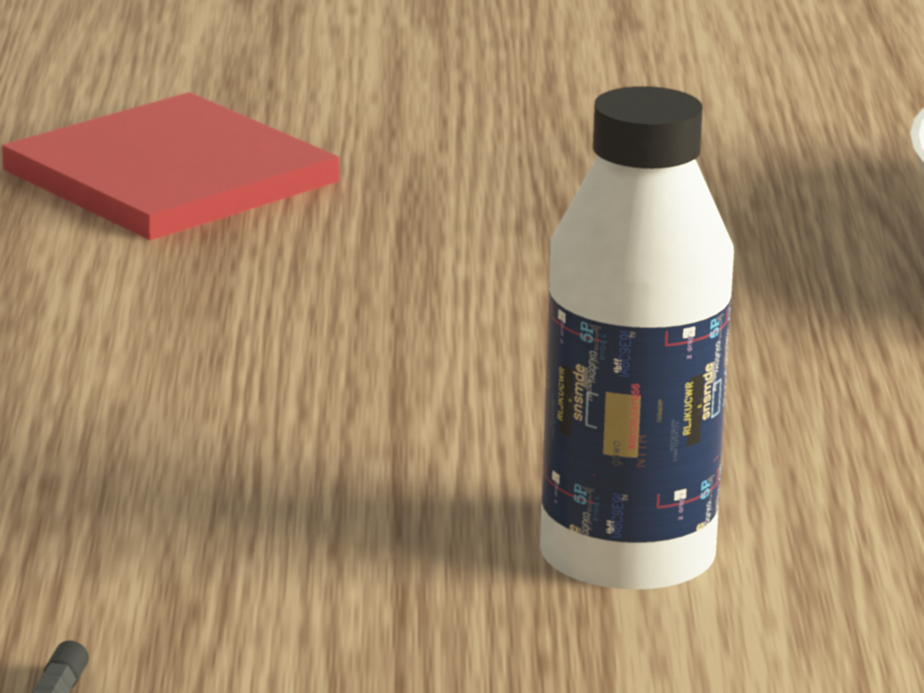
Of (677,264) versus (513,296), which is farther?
(513,296)

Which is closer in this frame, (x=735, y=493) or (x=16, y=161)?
(x=735, y=493)

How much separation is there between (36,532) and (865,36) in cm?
53.9

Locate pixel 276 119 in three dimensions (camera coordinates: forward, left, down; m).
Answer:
(1.320, 0.071, -0.087)

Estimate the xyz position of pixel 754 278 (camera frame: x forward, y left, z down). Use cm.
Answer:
(119.1, -10.1, -2.4)

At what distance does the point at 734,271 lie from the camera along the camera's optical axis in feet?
3.924

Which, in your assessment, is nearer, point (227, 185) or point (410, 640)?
point (410, 640)

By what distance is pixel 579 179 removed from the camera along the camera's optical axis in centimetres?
127.2

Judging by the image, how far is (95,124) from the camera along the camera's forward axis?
4.214 feet

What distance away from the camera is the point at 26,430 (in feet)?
3.508

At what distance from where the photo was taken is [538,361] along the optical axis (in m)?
1.124

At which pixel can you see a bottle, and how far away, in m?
(637, 353), 0.954 m

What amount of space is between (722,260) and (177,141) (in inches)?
14.34

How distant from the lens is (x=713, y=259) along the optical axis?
953 millimetres

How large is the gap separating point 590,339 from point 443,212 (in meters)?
0.289

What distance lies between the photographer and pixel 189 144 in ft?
4.159

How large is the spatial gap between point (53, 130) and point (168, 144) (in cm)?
4.5

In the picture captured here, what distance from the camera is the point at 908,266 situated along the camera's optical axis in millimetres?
1203
